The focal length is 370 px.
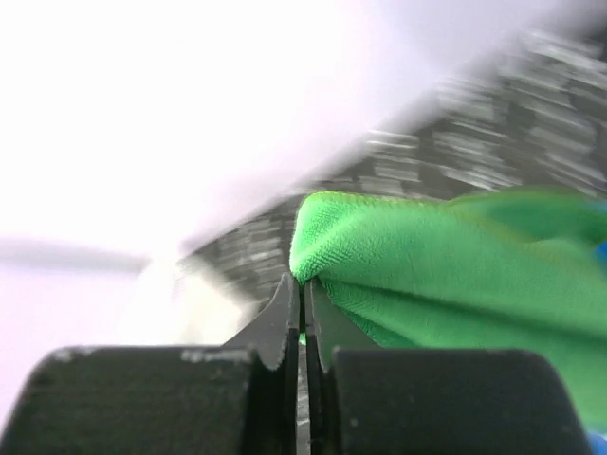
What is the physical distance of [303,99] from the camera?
1.750 feet

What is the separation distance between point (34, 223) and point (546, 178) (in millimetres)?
956

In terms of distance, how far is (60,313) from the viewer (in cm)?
84.8

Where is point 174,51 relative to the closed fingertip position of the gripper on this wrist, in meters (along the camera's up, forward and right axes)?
(0.231, 0.284, -0.155)

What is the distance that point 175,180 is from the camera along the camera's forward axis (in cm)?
70.0

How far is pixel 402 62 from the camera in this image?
1.599 ft

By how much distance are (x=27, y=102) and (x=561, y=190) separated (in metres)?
0.690

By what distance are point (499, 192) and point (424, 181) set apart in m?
0.117

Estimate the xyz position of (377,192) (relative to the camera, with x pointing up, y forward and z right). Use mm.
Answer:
(67, 646, 121)

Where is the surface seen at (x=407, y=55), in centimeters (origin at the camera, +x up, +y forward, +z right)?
(22.8, 47.6, 12.9)

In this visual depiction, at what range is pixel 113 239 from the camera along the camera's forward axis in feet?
3.032

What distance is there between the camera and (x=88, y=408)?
3.1cm

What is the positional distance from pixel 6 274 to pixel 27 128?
442 millimetres

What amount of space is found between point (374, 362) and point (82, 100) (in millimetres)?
577

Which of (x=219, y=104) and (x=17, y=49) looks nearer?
(x=17, y=49)

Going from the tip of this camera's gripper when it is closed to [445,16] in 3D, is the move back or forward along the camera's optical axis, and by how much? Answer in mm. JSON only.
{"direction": "forward", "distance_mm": 278}

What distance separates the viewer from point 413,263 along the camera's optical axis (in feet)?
0.480

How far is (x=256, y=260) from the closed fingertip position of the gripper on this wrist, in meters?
0.712

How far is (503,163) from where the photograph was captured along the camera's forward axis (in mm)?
504

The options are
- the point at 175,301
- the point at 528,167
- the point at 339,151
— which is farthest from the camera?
the point at 175,301

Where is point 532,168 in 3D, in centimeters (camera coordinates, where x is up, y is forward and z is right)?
(8.2, 47.7, 29.2)

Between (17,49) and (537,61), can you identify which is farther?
(537,61)

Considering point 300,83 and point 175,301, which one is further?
point 175,301

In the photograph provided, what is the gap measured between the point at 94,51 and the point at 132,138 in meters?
0.165

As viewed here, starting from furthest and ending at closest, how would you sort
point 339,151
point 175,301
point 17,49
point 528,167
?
1. point 175,301
2. point 339,151
3. point 528,167
4. point 17,49

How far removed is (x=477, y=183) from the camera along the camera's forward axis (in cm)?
52.4

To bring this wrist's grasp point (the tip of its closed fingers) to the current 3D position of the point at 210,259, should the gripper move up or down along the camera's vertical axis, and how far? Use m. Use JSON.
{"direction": "down", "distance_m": 0.055}
